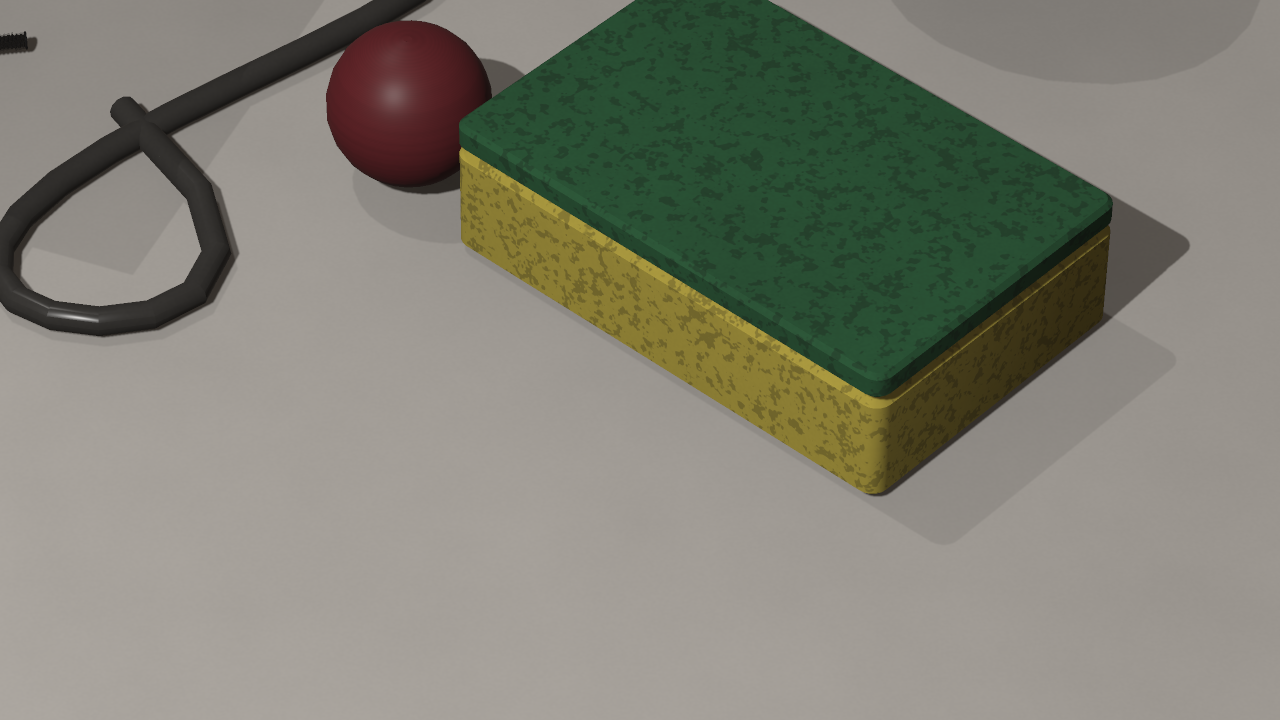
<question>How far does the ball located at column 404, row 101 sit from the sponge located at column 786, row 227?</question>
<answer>3.3 inches.</answer>
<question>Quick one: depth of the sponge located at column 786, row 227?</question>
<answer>40.8 inches.</answer>
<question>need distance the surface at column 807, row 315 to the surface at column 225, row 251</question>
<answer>4.9 inches.</answer>
